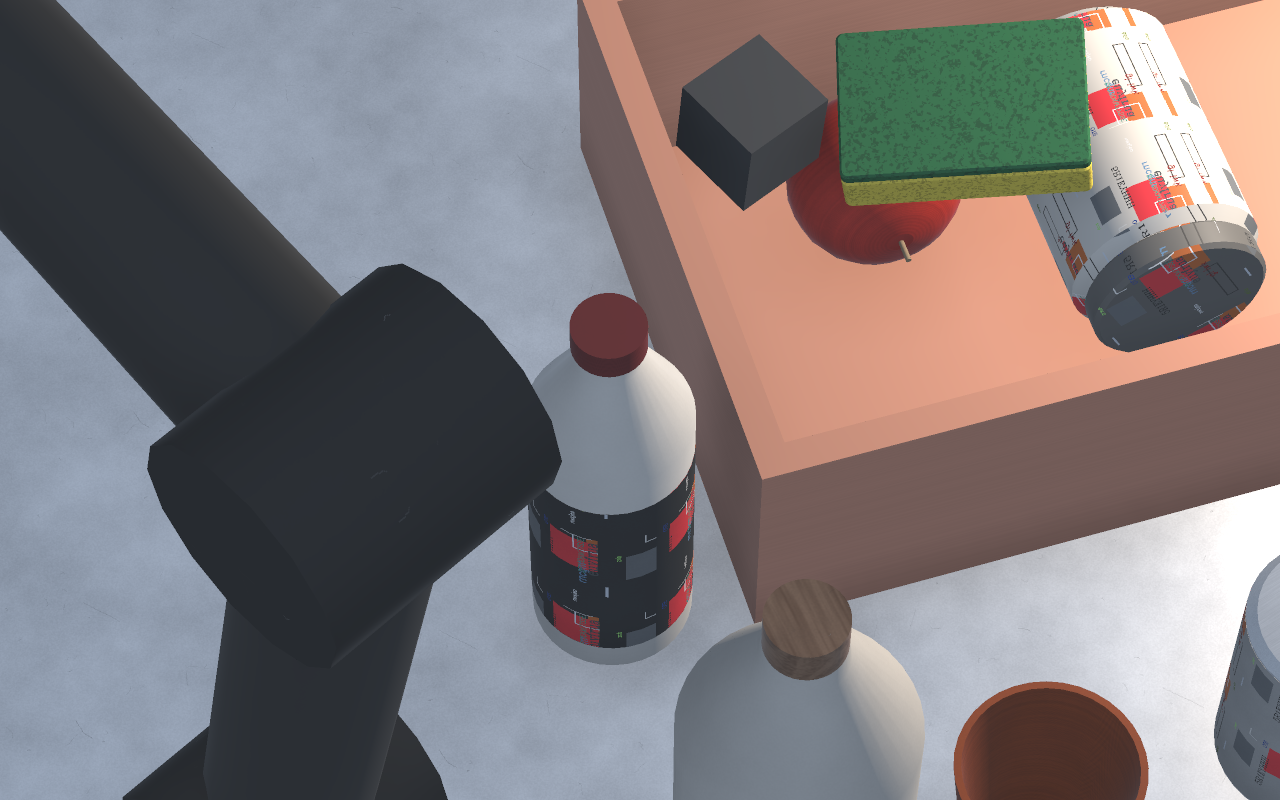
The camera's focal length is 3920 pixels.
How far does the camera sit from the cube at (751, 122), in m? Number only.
1.66
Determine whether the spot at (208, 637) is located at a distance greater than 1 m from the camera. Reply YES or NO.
YES
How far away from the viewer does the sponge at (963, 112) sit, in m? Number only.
1.66
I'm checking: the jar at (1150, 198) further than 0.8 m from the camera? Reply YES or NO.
YES
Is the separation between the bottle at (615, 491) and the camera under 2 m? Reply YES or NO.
YES
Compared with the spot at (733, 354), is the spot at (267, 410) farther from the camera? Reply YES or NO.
NO
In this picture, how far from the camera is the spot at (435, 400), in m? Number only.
1.09
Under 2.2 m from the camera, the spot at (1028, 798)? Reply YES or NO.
YES
